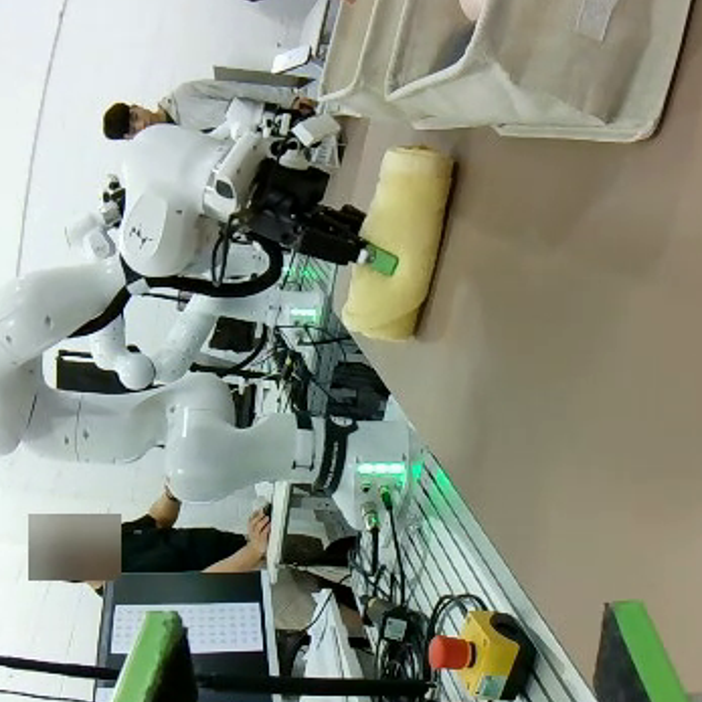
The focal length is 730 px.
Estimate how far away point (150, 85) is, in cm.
406.6
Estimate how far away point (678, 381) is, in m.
0.383
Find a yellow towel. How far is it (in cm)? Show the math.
Location: (401, 239)
Endpoints: (377, 338), (424, 146)
Size in pixels = √((424 − 377)² + (338 − 146)²) = 198 px
Physical size ≈ 21.7 cm
Distance from the camera = focal length × physical size / size in pixels = 730 × 21.7 / 198 = 80.0 cm
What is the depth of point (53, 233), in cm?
408.6
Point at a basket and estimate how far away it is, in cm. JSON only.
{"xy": [567, 57], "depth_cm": 39.1}
